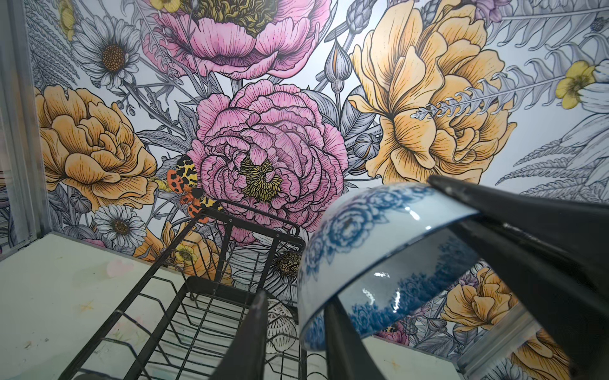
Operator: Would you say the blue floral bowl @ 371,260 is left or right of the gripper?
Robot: right
